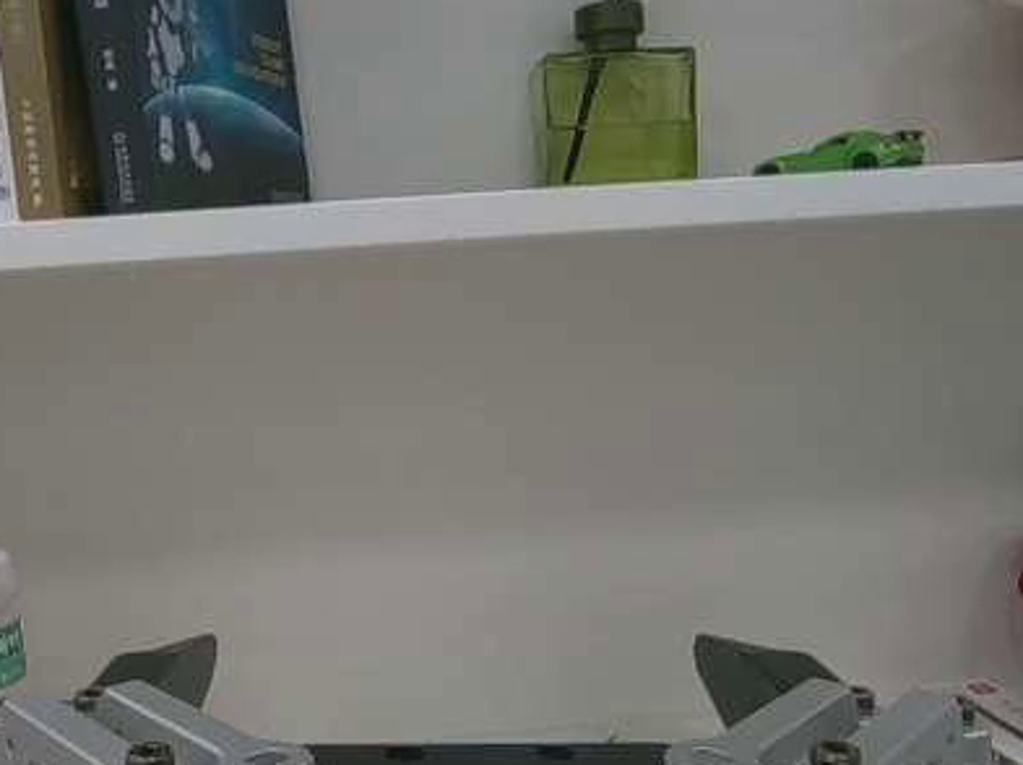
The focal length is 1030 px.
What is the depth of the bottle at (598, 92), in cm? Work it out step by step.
Real size ≈ 9.3 cm
Edges: (534, 92), (693, 92)
Size in pixels = 693 − 534 = 159 px
Depth = focal length × real size / size in pixels = 1030 × 9.3 / 159 = 60.2 cm
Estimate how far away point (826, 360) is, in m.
0.673
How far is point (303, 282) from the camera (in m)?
0.642
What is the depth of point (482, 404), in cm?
66.1
